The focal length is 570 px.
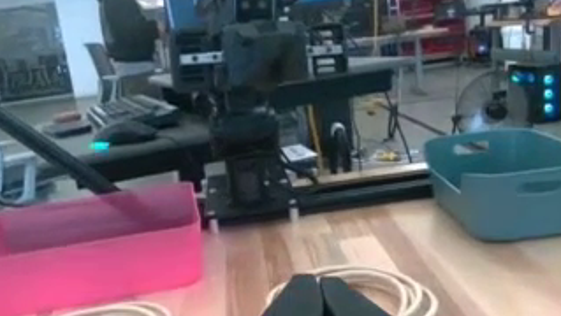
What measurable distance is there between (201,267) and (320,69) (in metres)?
0.245

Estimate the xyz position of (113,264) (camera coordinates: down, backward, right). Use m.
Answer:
(0.108, -0.568, -0.169)

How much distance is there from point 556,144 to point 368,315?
27.33 inches

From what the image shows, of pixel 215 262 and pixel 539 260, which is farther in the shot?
pixel 215 262

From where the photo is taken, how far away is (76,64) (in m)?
4.446

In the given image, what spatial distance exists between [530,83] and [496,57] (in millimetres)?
405

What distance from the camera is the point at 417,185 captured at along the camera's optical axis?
2.602 ft

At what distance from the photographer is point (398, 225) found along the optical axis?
695mm

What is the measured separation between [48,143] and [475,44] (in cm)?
520.5

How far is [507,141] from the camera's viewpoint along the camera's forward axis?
77.6cm

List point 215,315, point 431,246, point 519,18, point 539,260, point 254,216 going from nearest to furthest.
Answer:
point 215,315 → point 539,260 → point 431,246 → point 254,216 → point 519,18

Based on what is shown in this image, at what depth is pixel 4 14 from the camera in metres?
4.237

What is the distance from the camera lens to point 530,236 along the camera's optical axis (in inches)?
23.93

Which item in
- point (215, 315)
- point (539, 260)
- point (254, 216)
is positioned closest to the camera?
point (215, 315)

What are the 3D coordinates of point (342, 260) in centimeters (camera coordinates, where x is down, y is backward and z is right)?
(11.1, -61.1, 6.5)

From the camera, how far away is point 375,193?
31.10 inches

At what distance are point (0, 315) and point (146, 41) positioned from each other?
3.043 metres

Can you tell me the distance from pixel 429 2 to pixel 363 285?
493.5 centimetres

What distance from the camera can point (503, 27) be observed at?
5048 mm

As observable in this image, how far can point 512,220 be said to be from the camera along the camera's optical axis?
1.977 ft

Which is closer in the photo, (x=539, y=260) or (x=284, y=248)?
(x=539, y=260)

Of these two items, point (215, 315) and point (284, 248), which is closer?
point (215, 315)

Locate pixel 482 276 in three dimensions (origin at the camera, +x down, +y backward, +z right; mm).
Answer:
(113, -541, 190)
